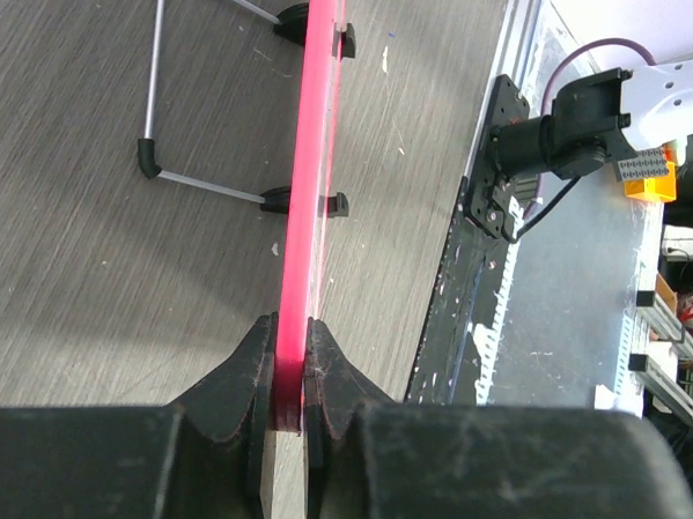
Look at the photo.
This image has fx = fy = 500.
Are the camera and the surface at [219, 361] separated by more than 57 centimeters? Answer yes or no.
No
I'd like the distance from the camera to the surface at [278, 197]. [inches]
Approximately 15.1 inches.
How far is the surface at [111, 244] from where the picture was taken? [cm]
That's 29.9 centimeters.
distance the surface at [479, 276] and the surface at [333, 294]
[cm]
21.8 centimeters
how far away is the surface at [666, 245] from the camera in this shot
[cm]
Roughly 331.4 centimeters.
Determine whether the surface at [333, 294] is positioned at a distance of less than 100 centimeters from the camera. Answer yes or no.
Yes
